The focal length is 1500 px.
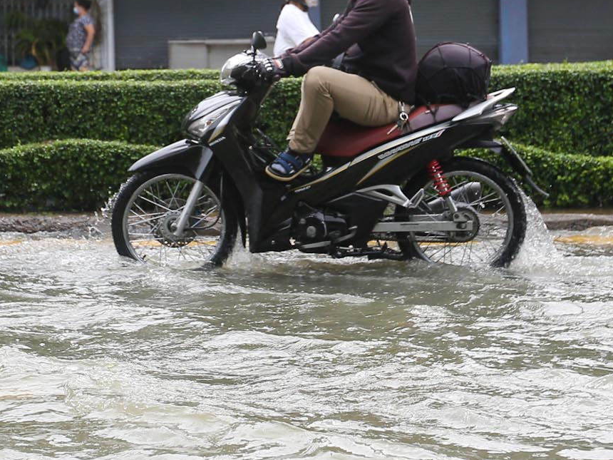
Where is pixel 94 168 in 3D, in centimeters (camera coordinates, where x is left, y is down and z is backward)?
(137, -39, -958)

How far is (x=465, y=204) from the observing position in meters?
7.31

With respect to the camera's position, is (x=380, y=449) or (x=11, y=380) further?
(x=11, y=380)

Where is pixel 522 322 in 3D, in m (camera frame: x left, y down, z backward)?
(-0.82, 0.35, -5.74)

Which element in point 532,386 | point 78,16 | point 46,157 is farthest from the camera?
point 78,16

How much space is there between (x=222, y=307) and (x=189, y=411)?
2022mm

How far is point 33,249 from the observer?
26.8 ft

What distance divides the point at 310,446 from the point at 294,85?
19.8ft

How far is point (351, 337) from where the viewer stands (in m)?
5.41

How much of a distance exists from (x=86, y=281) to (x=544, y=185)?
3.71m

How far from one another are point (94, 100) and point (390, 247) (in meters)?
3.18

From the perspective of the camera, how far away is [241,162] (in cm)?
719

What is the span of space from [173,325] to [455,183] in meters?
2.17

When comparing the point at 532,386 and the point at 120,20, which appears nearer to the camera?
the point at 532,386

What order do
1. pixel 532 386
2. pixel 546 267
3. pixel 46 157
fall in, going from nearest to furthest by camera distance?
pixel 532 386, pixel 546 267, pixel 46 157

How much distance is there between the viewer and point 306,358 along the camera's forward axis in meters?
5.02

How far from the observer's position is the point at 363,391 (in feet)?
14.8

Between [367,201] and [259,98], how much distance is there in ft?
2.36

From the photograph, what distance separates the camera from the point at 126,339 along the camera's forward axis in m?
5.42

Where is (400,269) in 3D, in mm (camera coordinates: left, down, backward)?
(-457, 193, -7325)

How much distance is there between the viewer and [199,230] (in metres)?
7.36

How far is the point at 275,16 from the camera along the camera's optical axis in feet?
80.2

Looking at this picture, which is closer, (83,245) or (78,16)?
(83,245)
